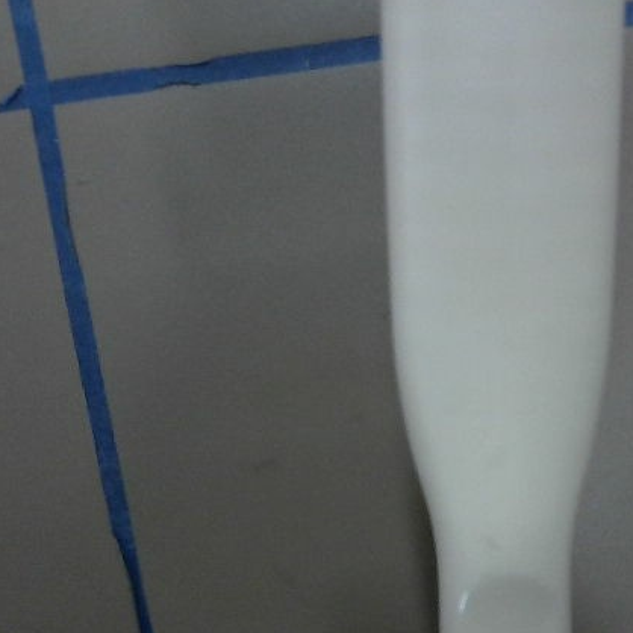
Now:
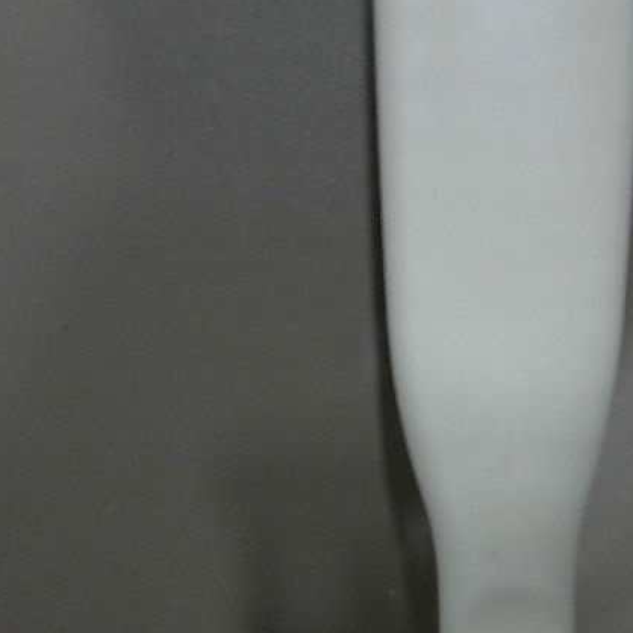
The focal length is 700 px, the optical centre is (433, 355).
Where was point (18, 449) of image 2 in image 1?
[354, 568]
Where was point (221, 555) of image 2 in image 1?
hidden
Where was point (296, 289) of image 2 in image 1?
hidden
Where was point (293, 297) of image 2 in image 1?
hidden
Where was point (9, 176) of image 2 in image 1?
[361, 420]
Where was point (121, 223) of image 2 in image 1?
hidden
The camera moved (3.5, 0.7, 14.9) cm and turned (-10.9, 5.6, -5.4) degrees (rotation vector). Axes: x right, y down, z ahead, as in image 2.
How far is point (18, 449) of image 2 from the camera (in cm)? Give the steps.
Same point in image 1: (354, 568)
Lens distortion: small
Corrected for the turn = (354, 568) rotated by (10.9, -5.6, 5.4) degrees = (275, 420)
Parallax in x = 275 - 18 = 257 px
Pixels from centre = 275 - 433 = -158 px
Depth = (focal length * move right - pixels from centre * move ahead) / parallax = (700 * 3.5 - (-158) * 14.9) / 257 = (2450 - (-2354.2)) / 257 = 4804.2 / 257 = 18.7 cm
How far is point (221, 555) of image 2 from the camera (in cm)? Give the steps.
Same point in image 1: hidden, so can't triangulate
Depth ~ 20.2 cm
